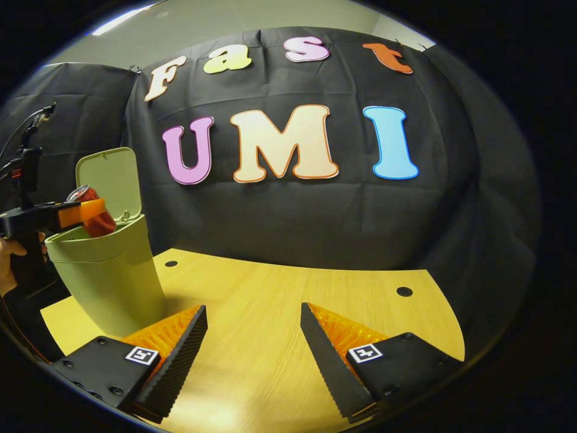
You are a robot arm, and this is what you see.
(1) distance from camera to the spot at pixel x=292, y=328?
1. 74.6 centimeters
2. 36.6 centimeters
Solution: 2.
(2) distance from camera to the spot at pixel x=318, y=269?
1. 138.7 centimeters
2. 65.7 centimeters
Solution: 2.
(3) distance from camera to the spot at pixel x=414, y=197?
1. 36.9 centimeters
2. 24.7 centimeters
3. 55.3 centimeters
4. 82.8 centimeters
Solution: 3.
(4) distance from camera to the wooden table seen at x=291, y=300?
1. 131.8 centimeters
2. 79.1 centimeters
3. 47.5 centimeters
Solution: 3.
(5) distance from camera to the green bin seen at x=112, y=282?
1. 20.3 centimeters
2. 10.3 centimeters
Solution: 1.
